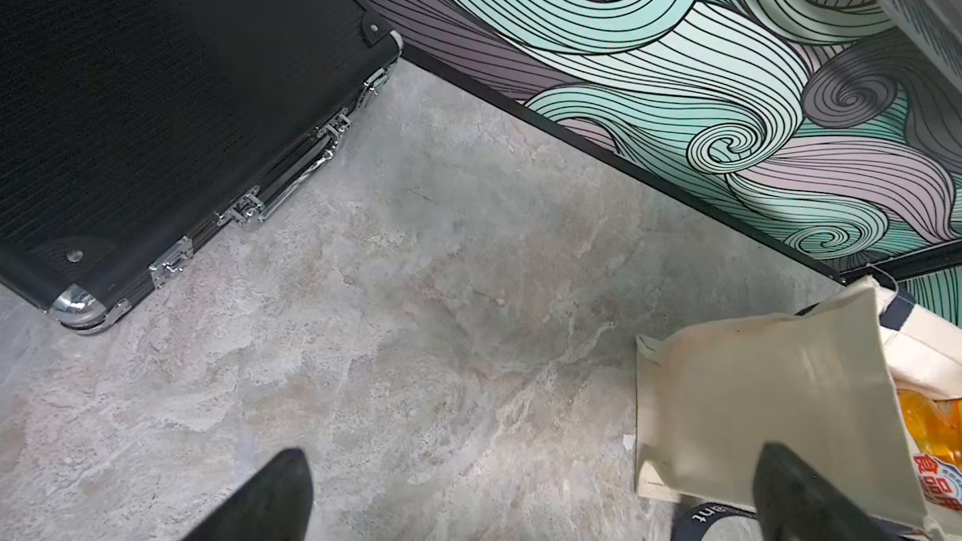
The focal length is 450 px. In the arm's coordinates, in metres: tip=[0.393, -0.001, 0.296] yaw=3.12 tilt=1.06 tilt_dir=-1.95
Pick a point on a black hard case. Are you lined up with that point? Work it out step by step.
Black hard case: pixel (135, 46)
Spot straight below the gripper: (309, 462)
Error right in the image ≈ -0.162 m
Error up in the image ≈ 0.222 m
Image right, in the arm's axes = (cos(yaw), sin(yaw)) = (cos(3.12), sin(3.12)) = (-1.000, 0.022)
Image up, in the arm's axes = (-sin(yaw), cos(yaw)) = (-0.022, -1.000)
Move = error right · image right + error up · image up = -0.162 · (-1.000, 0.022) + 0.222 · (-0.022, -1.000) = (0.157, -0.226) m
Goal = tip + move = (0.393, -0.001) + (0.157, -0.226) = (0.550, -0.227) m
Distance to move = √(0.157² + (-0.226)²) = 0.275 m
Lined up (within 0.02 m)? 0.275 ≥ 0.02, so no
